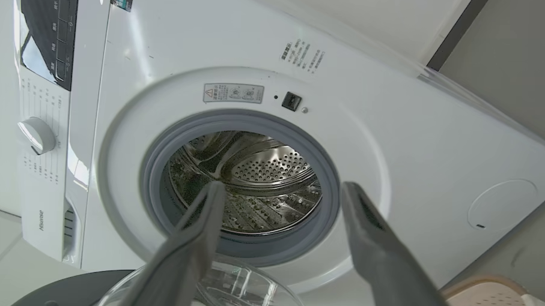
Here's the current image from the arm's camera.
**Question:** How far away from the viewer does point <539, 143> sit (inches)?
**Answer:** approx. 17 inches

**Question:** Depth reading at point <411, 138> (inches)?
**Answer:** approx. 17 inches

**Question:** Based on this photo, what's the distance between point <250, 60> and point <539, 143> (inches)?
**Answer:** approx. 17 inches

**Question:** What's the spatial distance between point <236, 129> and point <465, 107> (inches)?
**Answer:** approx. 13 inches

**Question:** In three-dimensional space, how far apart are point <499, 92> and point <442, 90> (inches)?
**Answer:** approx. 18 inches

